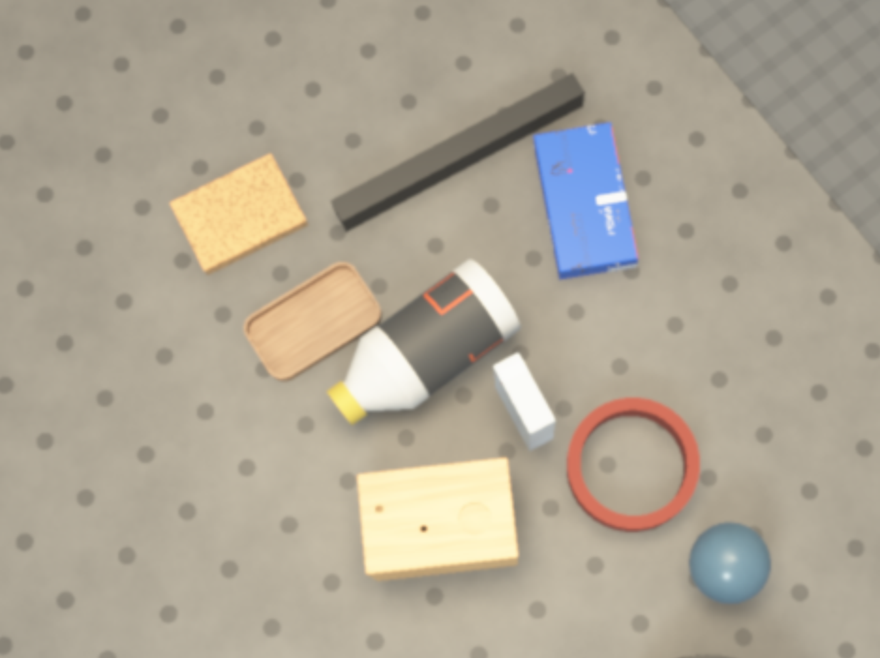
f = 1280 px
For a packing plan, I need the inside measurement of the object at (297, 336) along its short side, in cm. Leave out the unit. 5.1
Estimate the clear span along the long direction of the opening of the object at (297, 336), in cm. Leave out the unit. 8.9
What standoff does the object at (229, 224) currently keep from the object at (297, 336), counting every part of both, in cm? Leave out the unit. 4.0
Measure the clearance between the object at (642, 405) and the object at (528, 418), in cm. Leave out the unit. 1.3
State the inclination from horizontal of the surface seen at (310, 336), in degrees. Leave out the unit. 0
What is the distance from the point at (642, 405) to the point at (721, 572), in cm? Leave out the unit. 13.4
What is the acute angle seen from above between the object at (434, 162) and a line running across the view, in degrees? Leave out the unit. 29
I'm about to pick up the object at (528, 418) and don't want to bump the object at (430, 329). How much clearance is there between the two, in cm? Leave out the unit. 1.9
